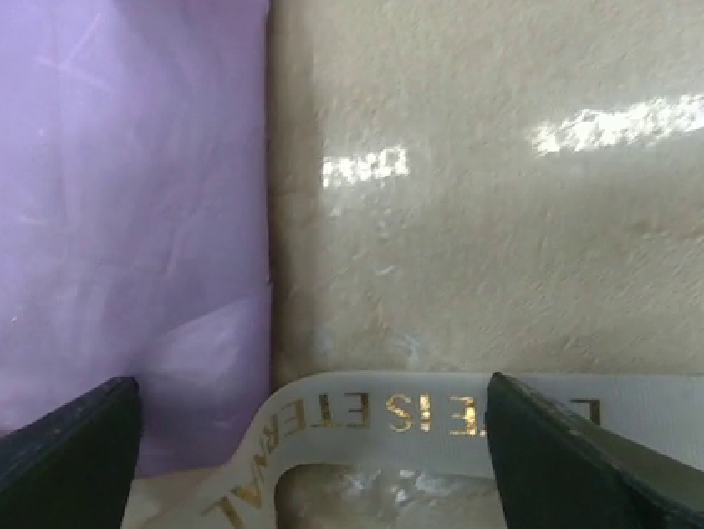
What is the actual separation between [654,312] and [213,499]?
10.2 centimetres

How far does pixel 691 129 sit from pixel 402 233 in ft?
0.207

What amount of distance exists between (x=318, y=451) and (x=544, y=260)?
75mm

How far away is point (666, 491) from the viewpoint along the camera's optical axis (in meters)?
0.082

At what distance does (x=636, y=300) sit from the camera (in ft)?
0.463

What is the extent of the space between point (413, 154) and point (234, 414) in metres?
0.072

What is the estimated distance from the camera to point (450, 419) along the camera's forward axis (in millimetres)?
157

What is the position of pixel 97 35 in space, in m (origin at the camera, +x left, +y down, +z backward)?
(0.049, -0.043, -0.126)

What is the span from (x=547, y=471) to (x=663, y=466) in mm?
22

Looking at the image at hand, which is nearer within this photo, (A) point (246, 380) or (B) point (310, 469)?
(A) point (246, 380)

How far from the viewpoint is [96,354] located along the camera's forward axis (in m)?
0.133

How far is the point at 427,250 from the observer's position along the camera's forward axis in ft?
0.513

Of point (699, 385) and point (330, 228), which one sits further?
point (330, 228)

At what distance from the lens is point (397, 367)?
16.1 cm

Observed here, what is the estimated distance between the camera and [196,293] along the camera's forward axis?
0.457ft

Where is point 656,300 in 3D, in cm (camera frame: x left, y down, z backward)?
(-6.3, 0.8, -14.0)

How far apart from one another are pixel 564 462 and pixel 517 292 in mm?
52

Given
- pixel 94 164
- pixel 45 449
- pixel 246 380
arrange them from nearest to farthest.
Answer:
1. pixel 45 449
2. pixel 94 164
3. pixel 246 380

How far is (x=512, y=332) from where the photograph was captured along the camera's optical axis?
0.494 feet

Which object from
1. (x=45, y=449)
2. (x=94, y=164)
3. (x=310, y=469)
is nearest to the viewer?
(x=45, y=449)

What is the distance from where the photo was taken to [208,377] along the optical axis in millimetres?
141

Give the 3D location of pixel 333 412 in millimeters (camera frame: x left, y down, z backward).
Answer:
(5, 38, -168)

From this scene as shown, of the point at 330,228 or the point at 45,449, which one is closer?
the point at 45,449
